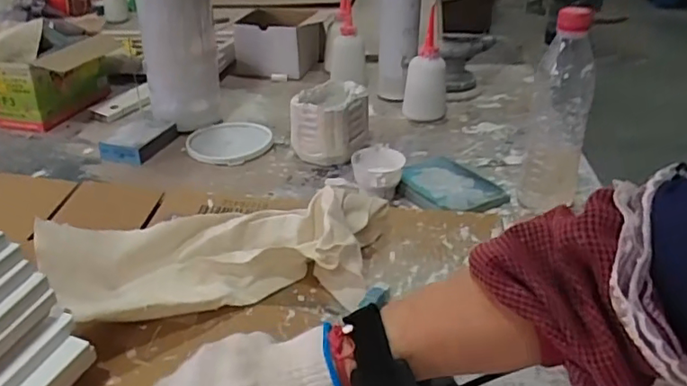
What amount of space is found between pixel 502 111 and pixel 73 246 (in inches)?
27.37

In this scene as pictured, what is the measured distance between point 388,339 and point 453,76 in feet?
2.334

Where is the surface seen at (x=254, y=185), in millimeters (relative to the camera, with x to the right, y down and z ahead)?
(-113, -9, 736)

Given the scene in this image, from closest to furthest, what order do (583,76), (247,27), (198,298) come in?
1. (198,298)
2. (583,76)
3. (247,27)

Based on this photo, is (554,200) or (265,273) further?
(554,200)

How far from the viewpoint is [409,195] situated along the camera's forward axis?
28.08 inches

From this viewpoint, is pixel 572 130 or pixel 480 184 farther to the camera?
pixel 480 184

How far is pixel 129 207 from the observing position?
28.32 inches

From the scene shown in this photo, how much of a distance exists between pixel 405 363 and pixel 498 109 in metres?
0.704

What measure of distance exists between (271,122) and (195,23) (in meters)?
0.199

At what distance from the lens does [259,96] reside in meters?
1.014

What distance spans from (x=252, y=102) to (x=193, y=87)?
155 mm

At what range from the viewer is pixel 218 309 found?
20.29 inches

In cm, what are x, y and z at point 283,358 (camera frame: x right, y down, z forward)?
(-3.7, 10.1, 36.0)

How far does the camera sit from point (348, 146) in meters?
0.783

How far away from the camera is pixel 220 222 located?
583 mm

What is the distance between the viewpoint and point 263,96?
3.320 feet

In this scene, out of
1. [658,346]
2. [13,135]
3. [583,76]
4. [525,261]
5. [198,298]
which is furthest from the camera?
[13,135]

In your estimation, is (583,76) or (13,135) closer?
(583,76)

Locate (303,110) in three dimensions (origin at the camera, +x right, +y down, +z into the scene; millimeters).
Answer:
(-52, -106, 747)

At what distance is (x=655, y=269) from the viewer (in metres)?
0.309

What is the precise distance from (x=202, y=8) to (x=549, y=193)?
0.502 meters

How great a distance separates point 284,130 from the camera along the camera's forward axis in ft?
3.026
